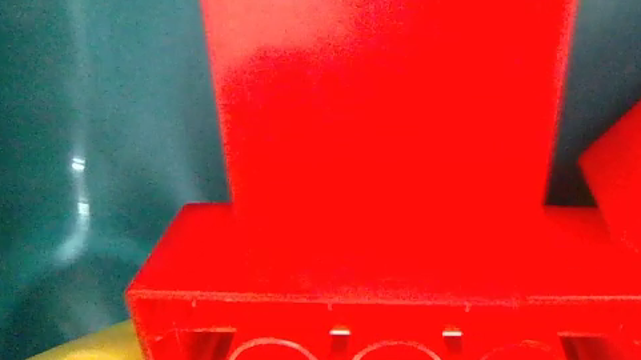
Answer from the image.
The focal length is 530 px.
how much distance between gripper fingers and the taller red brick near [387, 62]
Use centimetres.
6.0 centimetres
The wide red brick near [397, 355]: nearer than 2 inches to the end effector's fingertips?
yep
